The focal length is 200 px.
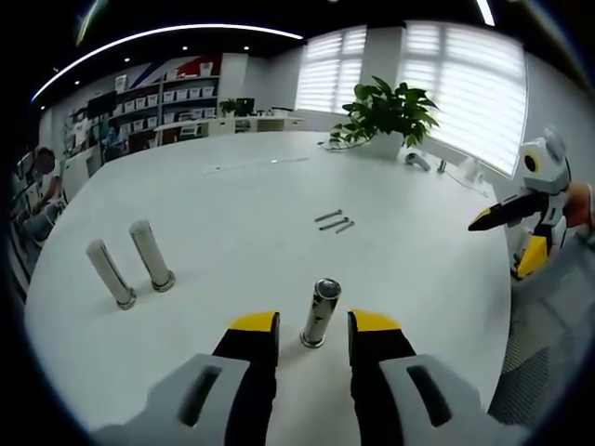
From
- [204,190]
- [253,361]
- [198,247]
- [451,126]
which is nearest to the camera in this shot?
[253,361]

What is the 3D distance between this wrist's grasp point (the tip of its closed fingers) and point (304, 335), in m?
0.021

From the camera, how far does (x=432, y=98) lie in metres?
1.671

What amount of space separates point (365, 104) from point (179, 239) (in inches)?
34.76

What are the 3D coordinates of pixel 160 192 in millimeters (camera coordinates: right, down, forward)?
(-283, -65, 289)

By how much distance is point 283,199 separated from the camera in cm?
31.2

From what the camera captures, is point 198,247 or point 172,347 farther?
point 198,247

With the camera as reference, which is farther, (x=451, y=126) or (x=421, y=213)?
(x=451, y=126)

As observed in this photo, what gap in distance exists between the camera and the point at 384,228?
27.6 centimetres

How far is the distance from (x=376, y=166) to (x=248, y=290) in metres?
0.573

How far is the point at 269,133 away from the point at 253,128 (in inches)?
139.32

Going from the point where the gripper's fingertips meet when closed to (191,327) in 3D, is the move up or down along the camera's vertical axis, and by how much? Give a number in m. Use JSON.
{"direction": "down", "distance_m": 0.019}

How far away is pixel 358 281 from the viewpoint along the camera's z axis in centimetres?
18.5

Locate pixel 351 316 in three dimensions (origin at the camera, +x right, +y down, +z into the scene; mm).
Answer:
(23, 48, 97)

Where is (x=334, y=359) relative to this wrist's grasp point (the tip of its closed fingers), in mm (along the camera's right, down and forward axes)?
(14, 36, 2)

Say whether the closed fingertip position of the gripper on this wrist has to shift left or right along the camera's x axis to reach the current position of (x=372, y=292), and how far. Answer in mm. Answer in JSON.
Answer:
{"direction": "right", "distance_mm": 56}

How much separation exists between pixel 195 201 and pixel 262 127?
3.811 m

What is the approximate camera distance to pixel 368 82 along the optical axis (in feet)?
7.386

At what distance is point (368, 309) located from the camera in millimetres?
157

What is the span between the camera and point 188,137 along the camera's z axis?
11.167ft

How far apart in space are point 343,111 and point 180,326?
137.01 inches

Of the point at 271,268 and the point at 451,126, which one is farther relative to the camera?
the point at 451,126

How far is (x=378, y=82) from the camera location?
63.0cm

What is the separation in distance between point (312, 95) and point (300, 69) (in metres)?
0.863

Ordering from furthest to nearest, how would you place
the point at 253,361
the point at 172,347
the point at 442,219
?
the point at 442,219 → the point at 172,347 → the point at 253,361

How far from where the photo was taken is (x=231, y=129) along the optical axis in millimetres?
2450

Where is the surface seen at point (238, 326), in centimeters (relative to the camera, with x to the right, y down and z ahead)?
(-3.6, 5.1, 8.6)
